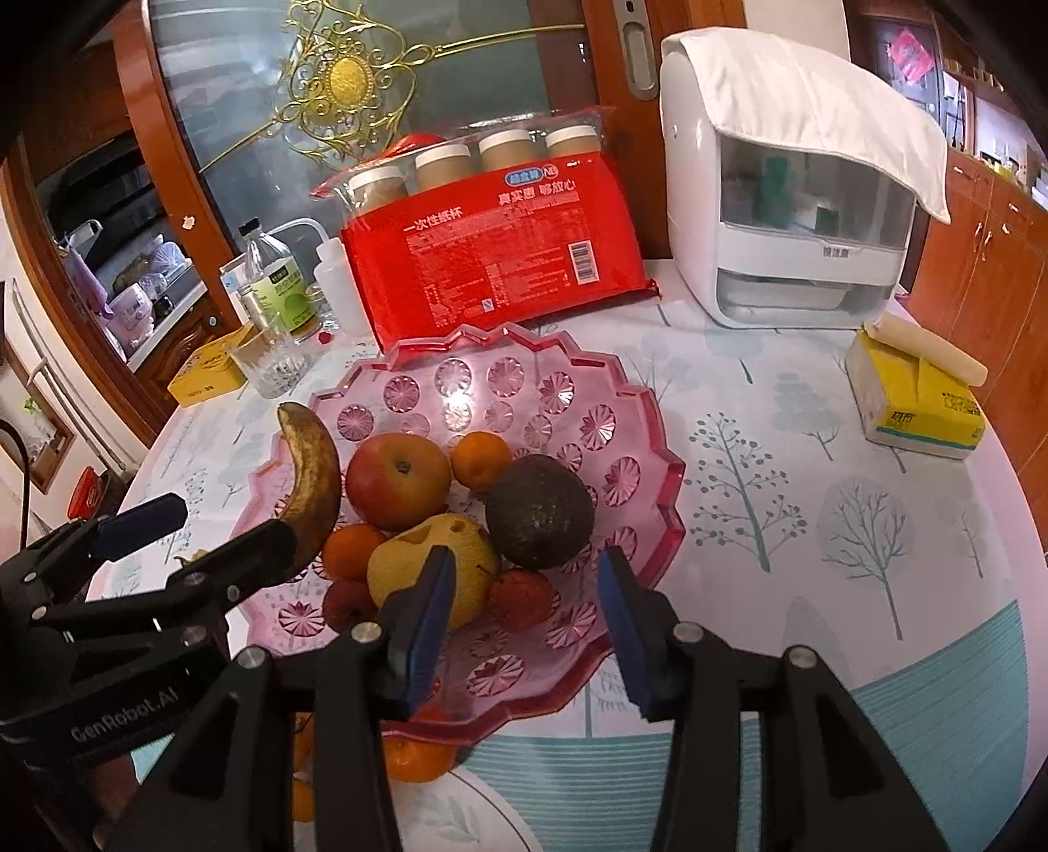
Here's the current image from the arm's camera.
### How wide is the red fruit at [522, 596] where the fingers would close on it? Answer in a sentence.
The span of the red fruit at [522, 596] from edge to edge is 3.1 cm.

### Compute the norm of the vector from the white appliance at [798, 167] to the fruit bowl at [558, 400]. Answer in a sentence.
The estimated distance from the fruit bowl at [558, 400] to the white appliance at [798, 167] is 29.5 cm.

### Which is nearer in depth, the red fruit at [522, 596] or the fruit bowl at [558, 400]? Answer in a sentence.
Of the two, the red fruit at [522, 596] and the fruit bowl at [558, 400], the one nearest the camera is the red fruit.

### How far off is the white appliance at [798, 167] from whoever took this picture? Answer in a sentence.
The depth of the white appliance at [798, 167] is 21.0 cm.

